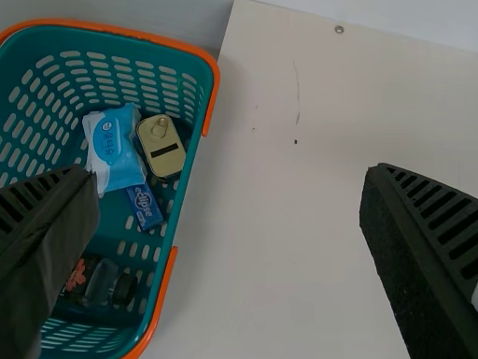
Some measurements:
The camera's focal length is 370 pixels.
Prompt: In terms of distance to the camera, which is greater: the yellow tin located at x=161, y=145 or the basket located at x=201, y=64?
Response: the yellow tin

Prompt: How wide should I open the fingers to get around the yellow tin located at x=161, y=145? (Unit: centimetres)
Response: 5.6 centimetres

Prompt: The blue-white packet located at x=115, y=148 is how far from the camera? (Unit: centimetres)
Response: 53.9 centimetres

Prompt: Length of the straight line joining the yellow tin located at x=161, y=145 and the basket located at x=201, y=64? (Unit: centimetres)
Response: 15.9 centimetres

